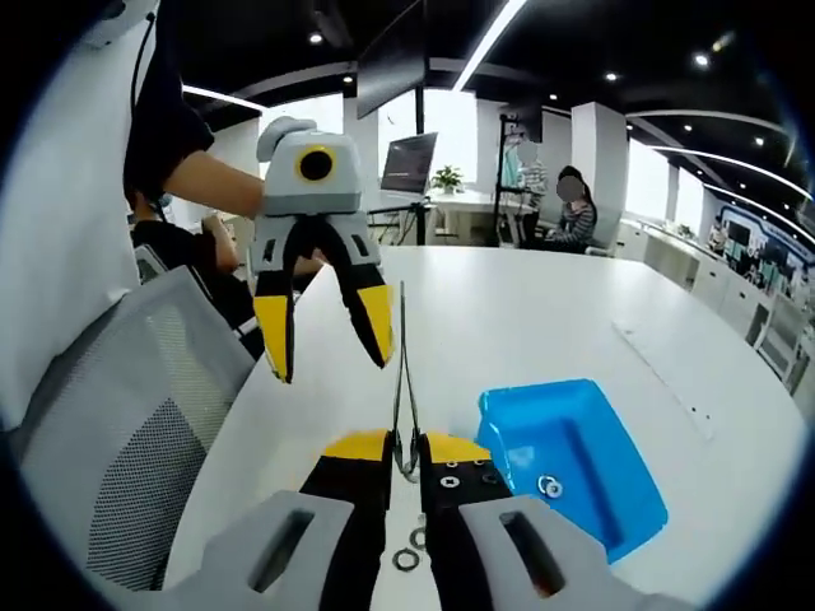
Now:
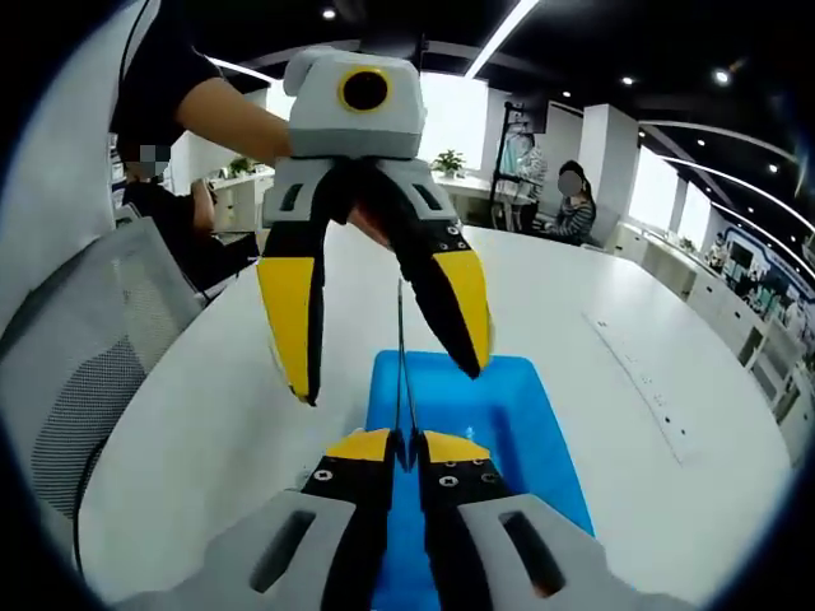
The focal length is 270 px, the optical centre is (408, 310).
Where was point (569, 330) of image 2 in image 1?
[603, 343]
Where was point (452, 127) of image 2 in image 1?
[446, 142]
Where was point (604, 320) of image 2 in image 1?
[628, 328]
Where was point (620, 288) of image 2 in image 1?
[632, 292]
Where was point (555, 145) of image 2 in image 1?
[548, 150]
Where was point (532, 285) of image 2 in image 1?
[563, 303]
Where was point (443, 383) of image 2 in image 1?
[528, 409]
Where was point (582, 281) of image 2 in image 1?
[603, 292]
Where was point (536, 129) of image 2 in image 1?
[533, 138]
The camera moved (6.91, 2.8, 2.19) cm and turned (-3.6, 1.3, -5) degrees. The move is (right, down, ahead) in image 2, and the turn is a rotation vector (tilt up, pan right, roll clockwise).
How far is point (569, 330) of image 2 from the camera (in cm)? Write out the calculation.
Match in image 1: (603, 343)
Lens distortion: too large to triangulate
Depth by eye: about 33.3 cm
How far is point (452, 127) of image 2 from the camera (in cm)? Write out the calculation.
Match in image 1: (446, 142)
Lens distortion: too large to triangulate
Depth by eye: about 352.7 cm
